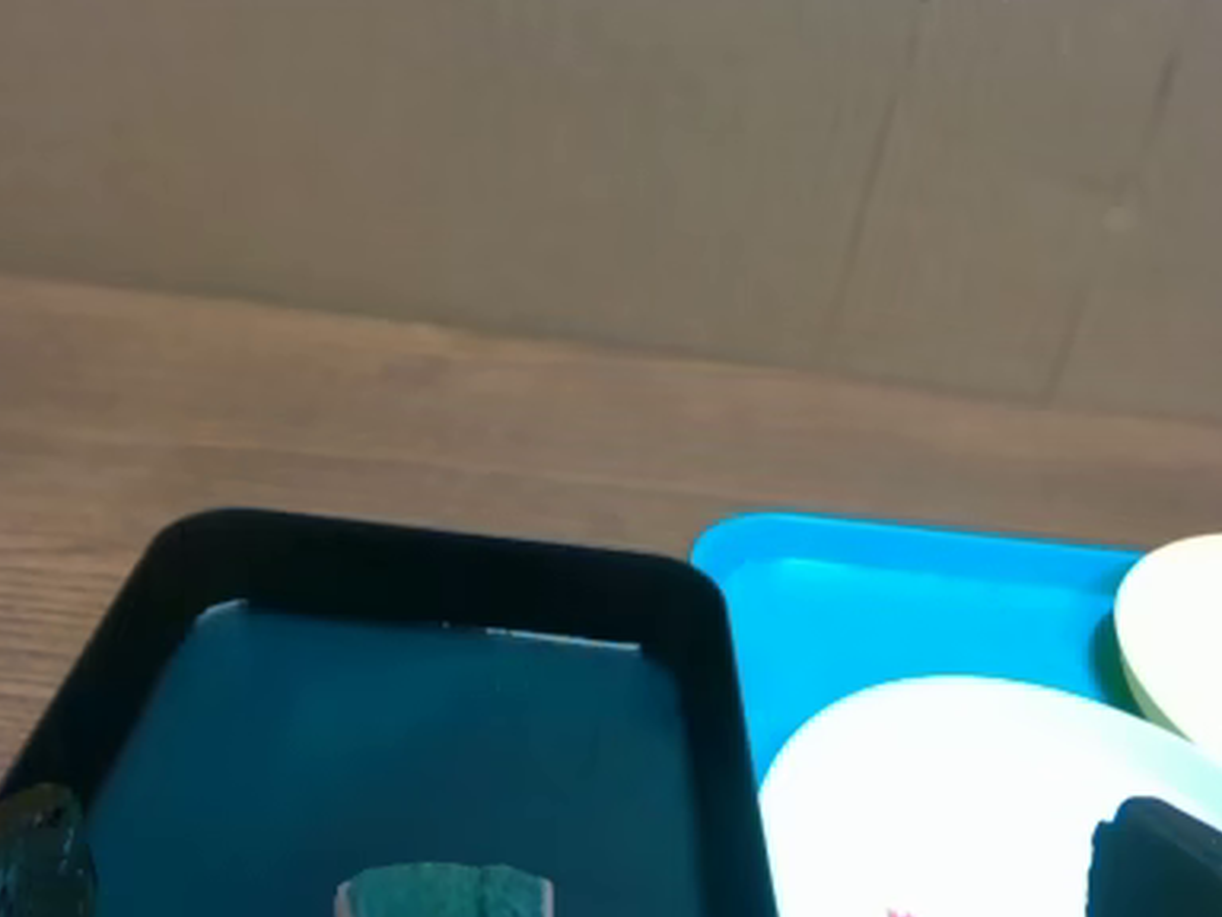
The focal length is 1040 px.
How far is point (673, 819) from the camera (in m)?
0.308
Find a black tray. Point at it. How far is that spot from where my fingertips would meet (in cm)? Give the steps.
Where the fingertips would meet: at (585, 843), depth ~ 9.5 cm
Black tray: at (361, 695), depth ~ 33.4 cm
Forward = object depth - fingertip depth = 33.4 - 9.5 = 23.9 cm
Right of the fingertips ~ -7.5 cm
Down from the fingertips ~ 3.7 cm
Total distance = sqrt(forward**2 + right**2 + down**2) = sqrt(23.9**2 + (-7.5)**2 + 3.7**2) = 25.3 cm
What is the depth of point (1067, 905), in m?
0.297
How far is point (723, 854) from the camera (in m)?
0.286
